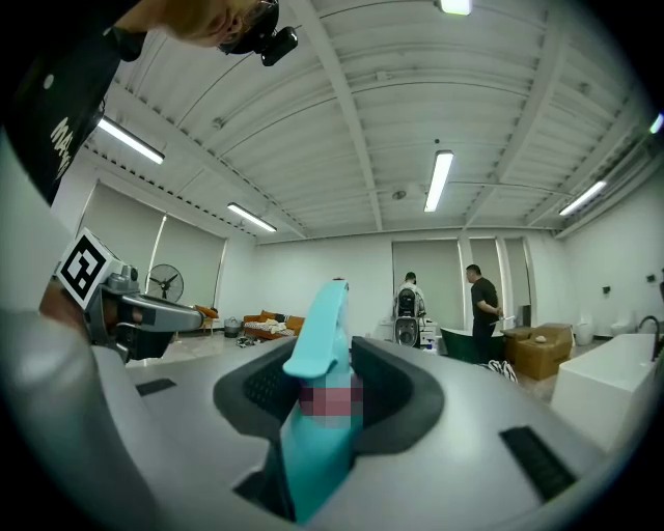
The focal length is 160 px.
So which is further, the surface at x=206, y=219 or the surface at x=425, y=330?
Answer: The surface at x=206, y=219.
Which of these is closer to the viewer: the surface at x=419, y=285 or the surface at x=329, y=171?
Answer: The surface at x=329, y=171.
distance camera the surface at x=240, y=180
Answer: About 2.03 m.
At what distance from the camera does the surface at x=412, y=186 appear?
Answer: About 1.98 m.
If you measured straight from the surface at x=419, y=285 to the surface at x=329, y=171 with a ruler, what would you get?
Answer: About 2.67 m.
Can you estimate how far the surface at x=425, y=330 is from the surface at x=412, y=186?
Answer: About 2.25 m.
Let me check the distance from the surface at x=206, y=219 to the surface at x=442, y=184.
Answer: About 4.67 m.
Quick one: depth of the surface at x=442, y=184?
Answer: About 1.56 m.
